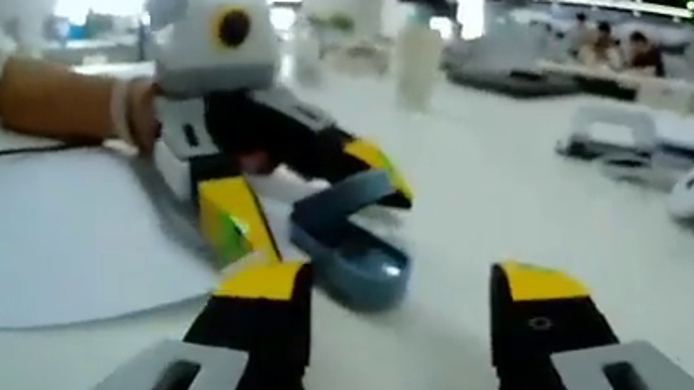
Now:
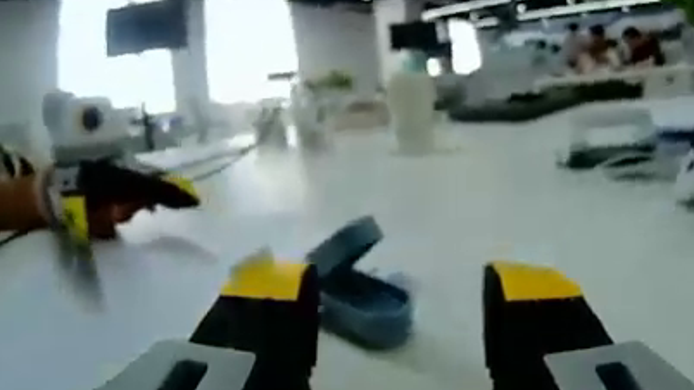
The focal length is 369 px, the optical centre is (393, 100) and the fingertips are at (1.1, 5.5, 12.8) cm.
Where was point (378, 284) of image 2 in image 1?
[373, 240]
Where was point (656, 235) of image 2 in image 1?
[647, 243]
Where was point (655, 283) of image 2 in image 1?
[645, 292]
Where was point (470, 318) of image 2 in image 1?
[463, 287]
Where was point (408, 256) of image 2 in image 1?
[406, 216]
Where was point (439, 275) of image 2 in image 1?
[436, 242]
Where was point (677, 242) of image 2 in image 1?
[666, 255]
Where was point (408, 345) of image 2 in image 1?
[402, 310]
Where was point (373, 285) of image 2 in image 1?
[368, 240]
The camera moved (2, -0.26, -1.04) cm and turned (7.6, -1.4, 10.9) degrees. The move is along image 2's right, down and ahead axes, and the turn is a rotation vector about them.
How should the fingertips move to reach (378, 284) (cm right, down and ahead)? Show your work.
Same point in image 1: (373, 240)
Lens distortion: too large to triangulate
Depth by eye: about 15.4 cm
Right of the camera: about -0.7 cm
Down from the camera: about 8.5 cm
From the fingertips = (right, down, depth) - fingertips = (-0.7, 8.5, 15.4) - (1.1, 5.5, 12.8) = (-1.8, 3.0, 2.6) cm
Between the fingers? no
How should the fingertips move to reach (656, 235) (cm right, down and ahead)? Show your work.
Same point in image 1: (647, 243)
Lens distortion: too large to triangulate
Depth by eye: about 18.3 cm
Right of the camera: about 17.2 cm
Down from the camera: about 8.9 cm
From the fingertips = (right, down, depth) - fingertips = (17.2, 8.9, 18.3) - (1.1, 5.5, 12.8) = (16.1, 3.4, 5.5) cm
Between the fingers? no
